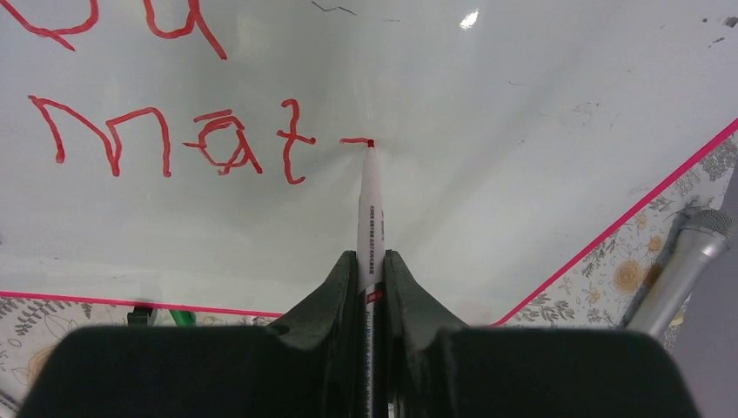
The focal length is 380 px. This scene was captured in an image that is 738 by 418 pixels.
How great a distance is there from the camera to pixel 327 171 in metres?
0.191

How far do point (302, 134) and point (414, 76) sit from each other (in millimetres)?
57

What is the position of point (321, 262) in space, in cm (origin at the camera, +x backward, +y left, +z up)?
(-25.5, 3.5, -3.3)

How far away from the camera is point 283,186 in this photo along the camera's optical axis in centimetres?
19.8

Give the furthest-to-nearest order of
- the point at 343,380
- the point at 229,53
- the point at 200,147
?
1. the point at 200,147
2. the point at 229,53
3. the point at 343,380

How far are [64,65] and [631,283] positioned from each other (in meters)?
0.546

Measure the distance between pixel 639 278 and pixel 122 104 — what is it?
535 mm

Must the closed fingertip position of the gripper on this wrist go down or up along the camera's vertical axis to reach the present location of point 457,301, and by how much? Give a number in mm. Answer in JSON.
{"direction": "down", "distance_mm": 55}

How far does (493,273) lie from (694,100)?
156mm

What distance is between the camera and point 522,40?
14.7 centimetres

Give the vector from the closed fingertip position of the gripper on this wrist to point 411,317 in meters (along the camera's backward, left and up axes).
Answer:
(0.067, -0.009, -0.004)

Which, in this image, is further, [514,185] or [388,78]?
[514,185]

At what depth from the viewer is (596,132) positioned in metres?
0.185

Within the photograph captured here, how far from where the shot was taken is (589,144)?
190 mm

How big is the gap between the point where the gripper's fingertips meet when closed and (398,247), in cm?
9.8

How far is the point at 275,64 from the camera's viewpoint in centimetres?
14.7

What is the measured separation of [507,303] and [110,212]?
0.968 feet

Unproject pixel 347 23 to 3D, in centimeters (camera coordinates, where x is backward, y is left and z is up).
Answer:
(-13.7, 0.9, 7.0)

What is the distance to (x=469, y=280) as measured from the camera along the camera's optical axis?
287 mm

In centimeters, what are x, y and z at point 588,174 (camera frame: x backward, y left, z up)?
(-20.6, -11.9, 2.1)

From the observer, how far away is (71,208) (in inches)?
7.94

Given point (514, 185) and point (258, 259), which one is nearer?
point (514, 185)

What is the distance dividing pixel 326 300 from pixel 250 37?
0.341ft

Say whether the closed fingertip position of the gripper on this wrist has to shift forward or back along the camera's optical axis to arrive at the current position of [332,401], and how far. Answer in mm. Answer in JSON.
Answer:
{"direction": "back", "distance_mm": 86}

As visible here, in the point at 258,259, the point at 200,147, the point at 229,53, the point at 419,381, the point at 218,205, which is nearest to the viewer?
the point at 419,381

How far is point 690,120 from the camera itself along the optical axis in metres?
0.184

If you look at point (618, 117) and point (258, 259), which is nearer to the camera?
point (618, 117)
